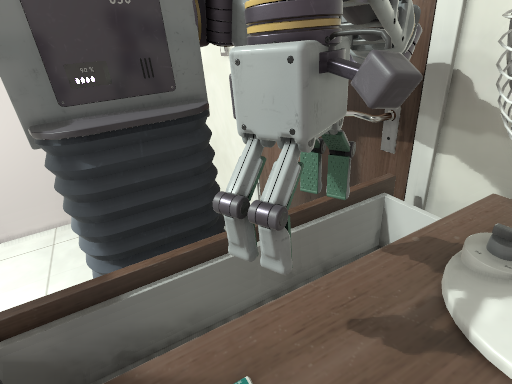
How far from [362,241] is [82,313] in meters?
0.52

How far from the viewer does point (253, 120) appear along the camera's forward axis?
0.664 ft

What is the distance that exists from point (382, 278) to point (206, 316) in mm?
301

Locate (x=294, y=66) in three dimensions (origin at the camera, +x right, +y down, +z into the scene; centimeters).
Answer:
(2.2, -7.2, 17.1)

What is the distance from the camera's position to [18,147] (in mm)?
2084

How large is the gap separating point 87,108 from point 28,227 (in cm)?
230.4

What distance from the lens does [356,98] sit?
2.563ft

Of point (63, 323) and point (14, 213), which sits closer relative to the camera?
point (63, 323)

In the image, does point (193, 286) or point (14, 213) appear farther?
point (14, 213)

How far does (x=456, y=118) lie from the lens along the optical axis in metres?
0.57

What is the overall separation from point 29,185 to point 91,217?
7.084 ft

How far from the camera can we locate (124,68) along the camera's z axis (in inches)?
21.69

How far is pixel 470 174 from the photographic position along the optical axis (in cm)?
57.5

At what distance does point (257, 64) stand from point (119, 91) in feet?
1.54

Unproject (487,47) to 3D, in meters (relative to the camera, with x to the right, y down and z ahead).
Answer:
(0.384, -0.240, 0.495)

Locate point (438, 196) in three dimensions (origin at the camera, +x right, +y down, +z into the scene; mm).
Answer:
(396, 10, 647)

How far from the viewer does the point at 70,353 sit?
0.41 metres

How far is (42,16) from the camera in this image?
47.2 centimetres

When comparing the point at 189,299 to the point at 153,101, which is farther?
the point at 153,101

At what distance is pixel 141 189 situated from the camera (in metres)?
0.56

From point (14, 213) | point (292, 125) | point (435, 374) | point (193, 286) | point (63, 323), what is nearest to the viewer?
point (292, 125)

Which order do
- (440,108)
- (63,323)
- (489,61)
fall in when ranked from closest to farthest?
1. (63,323)
2. (489,61)
3. (440,108)

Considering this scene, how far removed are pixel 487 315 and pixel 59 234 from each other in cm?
266.7
